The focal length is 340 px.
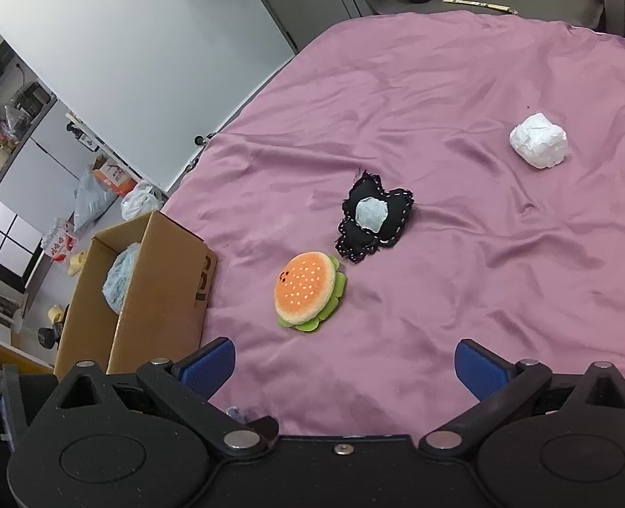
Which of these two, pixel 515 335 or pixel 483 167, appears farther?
pixel 483 167

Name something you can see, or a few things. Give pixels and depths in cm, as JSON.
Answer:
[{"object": "white wad", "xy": [540, 139], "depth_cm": 21.0}, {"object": "black cushion", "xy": [374, 217], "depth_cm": 25.5}, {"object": "cloth", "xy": [496, 277], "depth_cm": 20.1}, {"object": "burger plush", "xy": [309, 293], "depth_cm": 24.9}, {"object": "box", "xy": [160, 286], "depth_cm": 28.9}]

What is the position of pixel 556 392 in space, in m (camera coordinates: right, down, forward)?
(0.064, 0.037, 0.069)

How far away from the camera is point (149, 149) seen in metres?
1.27

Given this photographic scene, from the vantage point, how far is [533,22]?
29.5cm

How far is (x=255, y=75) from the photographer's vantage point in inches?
56.43

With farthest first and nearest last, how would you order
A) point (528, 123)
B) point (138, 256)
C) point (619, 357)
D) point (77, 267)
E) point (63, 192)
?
point (63, 192) → point (77, 267) → point (138, 256) → point (528, 123) → point (619, 357)

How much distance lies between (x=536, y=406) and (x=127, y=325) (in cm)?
28.2

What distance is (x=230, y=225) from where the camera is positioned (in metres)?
0.38

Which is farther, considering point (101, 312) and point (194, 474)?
point (101, 312)

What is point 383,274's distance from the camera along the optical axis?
0.25 m

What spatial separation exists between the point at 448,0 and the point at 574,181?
53.4 centimetres

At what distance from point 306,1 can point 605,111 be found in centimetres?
134.3

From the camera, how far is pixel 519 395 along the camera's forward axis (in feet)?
0.21

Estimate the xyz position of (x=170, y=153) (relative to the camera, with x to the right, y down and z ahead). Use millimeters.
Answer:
(-608, -423, 1334)

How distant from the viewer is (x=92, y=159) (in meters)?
2.01

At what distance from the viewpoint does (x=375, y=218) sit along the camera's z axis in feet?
0.84

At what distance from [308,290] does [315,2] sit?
135.7 centimetres
